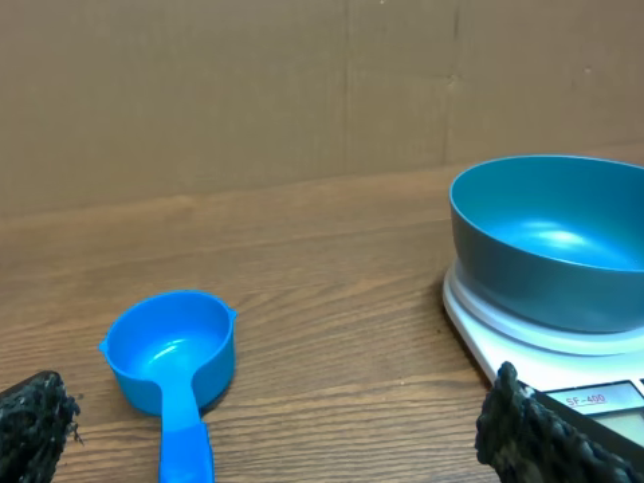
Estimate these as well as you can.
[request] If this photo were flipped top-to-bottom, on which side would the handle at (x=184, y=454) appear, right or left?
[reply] Left.
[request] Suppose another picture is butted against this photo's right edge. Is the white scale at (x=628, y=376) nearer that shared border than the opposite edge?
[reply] Yes.
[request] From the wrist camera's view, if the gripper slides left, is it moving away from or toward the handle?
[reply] Toward.
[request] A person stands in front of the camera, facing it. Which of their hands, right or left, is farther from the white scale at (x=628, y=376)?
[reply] Right.
